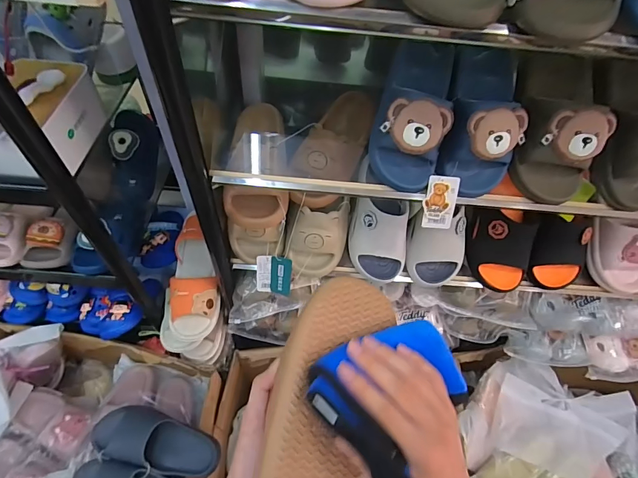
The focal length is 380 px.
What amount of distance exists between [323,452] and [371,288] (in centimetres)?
15.8

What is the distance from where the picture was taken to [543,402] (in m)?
0.98

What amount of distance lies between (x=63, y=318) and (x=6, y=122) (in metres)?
0.67

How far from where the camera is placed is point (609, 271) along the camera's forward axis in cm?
80.1

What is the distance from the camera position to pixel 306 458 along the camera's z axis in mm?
320

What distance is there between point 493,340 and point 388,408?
76.5cm

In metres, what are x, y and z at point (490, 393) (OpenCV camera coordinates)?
(0.447, 0.403, 0.985)

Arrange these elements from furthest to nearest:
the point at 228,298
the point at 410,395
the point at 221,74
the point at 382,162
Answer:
1. the point at 228,298
2. the point at 221,74
3. the point at 382,162
4. the point at 410,395

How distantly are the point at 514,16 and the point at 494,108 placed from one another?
16.3cm

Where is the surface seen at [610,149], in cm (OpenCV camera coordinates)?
(45.5, -14.0, 59.1)

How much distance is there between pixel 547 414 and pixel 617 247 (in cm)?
48.1

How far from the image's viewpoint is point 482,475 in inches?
37.45

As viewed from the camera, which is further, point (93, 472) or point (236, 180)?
point (93, 472)

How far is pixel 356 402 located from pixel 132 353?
2.671 feet

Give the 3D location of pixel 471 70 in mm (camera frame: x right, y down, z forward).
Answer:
(234, -258, 580)

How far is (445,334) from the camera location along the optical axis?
0.96m

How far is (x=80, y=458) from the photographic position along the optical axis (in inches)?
32.57

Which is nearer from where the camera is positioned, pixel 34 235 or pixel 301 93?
pixel 34 235

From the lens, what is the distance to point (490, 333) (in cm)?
96.6

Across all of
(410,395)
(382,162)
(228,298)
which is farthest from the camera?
(228,298)

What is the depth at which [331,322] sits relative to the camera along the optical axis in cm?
35.0

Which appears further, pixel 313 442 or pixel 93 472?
pixel 93 472

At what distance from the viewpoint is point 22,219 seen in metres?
0.79
